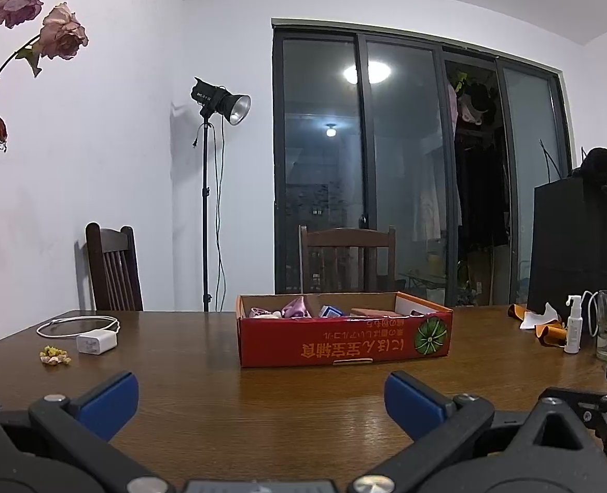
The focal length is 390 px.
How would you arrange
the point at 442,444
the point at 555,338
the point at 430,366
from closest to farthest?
the point at 442,444 < the point at 430,366 < the point at 555,338

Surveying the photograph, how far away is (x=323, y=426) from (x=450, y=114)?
2.599 metres

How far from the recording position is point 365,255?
174.6 centimetres

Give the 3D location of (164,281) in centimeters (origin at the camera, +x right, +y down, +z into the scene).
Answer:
(-74.1, 18.2, 197.3)

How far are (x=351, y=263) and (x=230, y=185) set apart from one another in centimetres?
88.0

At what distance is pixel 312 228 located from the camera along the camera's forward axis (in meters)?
2.424

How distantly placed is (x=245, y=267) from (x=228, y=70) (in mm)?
1234

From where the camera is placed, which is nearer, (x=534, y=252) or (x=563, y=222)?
(x=563, y=222)

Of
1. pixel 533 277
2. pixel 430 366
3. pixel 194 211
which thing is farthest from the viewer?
pixel 194 211

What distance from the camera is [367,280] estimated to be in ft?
5.889

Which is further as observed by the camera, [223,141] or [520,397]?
[223,141]

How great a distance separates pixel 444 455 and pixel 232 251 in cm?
218.6

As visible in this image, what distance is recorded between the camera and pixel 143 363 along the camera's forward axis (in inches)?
20.43

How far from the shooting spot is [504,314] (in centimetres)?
86.9

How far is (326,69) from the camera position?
7.882ft

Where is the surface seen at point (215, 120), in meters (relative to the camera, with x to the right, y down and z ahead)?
(-0.499, -0.746, 2.153)

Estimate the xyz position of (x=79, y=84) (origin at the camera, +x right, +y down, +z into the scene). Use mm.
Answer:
(-627, -486, 917)

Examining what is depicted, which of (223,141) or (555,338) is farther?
(223,141)

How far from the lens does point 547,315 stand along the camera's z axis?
0.764m

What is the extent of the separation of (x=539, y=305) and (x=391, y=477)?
0.961m

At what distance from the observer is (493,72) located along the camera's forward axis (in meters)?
2.566

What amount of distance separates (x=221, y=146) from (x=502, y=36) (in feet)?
7.591

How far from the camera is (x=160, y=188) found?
1.900 m
